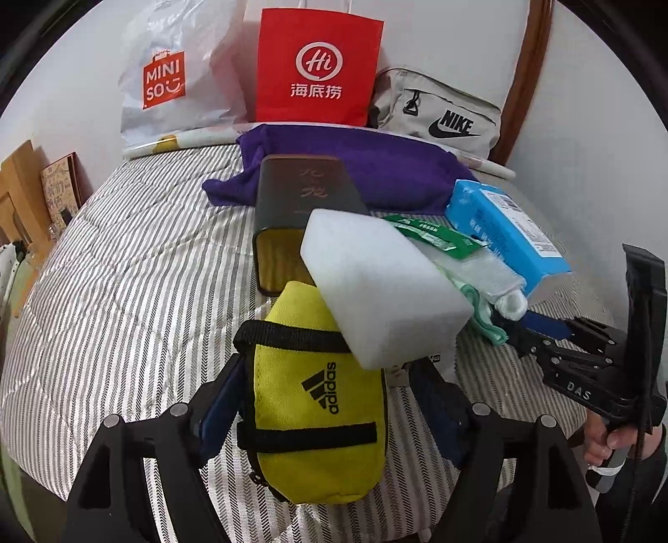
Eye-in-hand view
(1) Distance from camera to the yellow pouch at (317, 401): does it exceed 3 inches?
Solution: Yep.
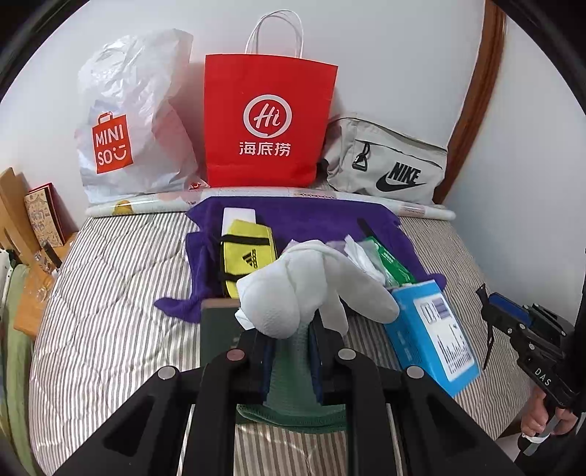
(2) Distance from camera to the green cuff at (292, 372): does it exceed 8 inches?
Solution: Nope.
